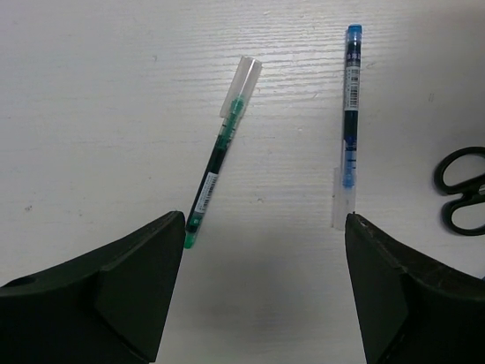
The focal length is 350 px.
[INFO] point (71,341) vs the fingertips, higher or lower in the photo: lower
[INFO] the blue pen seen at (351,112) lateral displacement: right 57 mm
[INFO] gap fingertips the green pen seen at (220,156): 107 mm
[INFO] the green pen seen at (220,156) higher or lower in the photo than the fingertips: higher
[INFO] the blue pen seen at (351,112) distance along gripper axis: 108 mm
